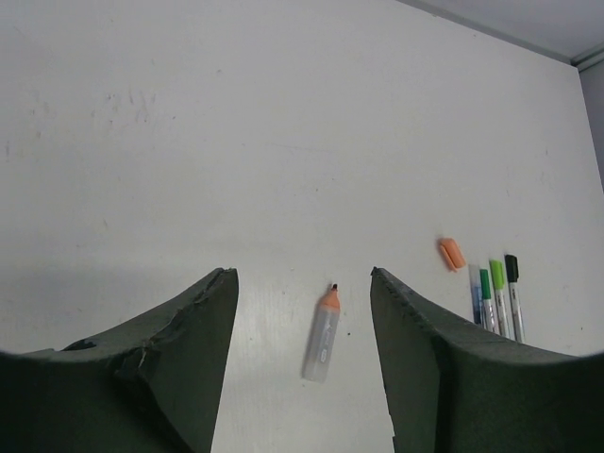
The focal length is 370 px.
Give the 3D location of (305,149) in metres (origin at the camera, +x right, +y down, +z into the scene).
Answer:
(0.003, -0.094, 0.431)

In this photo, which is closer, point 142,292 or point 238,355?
point 142,292

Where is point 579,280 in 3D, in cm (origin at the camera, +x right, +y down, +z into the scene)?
(47.5, 8.7, 62.6)

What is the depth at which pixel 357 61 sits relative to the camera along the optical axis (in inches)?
19.40

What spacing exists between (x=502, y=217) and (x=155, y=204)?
0.497 metres

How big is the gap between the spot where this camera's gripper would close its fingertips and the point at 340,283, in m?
0.277

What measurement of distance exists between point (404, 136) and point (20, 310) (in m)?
0.464

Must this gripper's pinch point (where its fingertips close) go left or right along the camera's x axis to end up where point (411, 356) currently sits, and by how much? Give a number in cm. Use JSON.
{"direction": "right", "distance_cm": 2.7}

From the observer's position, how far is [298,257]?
1.322 feet

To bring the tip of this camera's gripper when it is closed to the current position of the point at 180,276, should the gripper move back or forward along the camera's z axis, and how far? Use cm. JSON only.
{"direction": "forward", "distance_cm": 19.7}

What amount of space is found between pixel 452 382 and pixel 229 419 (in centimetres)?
33.0

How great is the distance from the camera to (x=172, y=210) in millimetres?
354

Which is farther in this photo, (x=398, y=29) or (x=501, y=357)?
(x=398, y=29)

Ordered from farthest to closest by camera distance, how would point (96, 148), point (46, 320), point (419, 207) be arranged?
point (419, 207), point (96, 148), point (46, 320)

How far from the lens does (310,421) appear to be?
1.236 ft

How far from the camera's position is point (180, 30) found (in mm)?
390

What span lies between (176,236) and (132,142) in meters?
0.098

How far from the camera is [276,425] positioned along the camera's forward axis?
36.1cm

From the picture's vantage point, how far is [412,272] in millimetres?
469

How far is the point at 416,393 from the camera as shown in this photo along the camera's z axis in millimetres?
86

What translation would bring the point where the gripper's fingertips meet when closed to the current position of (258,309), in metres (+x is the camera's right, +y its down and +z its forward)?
(-0.045, 0.061, 0.224)

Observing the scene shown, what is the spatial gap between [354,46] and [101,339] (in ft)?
1.673

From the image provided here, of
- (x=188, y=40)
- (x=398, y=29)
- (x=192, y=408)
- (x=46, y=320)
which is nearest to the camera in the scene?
(x=192, y=408)

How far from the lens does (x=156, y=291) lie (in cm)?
33.5

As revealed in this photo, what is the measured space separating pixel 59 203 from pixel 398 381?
32.2 centimetres

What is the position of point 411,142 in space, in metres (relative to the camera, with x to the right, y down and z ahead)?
(0.149, -0.121, 0.508)

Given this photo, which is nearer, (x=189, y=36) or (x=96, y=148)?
(x=96, y=148)
